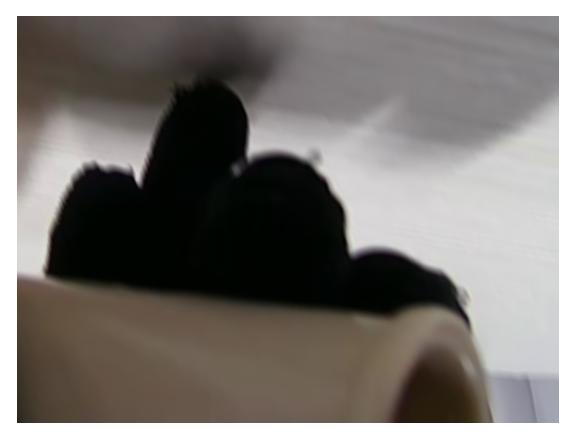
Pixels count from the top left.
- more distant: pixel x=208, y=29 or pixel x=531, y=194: pixel x=531, y=194
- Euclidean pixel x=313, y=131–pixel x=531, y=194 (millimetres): 59
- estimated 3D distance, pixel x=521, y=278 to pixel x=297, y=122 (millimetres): 153
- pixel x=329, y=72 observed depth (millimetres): 100
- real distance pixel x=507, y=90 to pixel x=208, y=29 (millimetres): 52
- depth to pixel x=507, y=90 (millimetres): 104
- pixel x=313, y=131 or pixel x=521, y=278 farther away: pixel x=521, y=278
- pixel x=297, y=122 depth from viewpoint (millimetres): 120
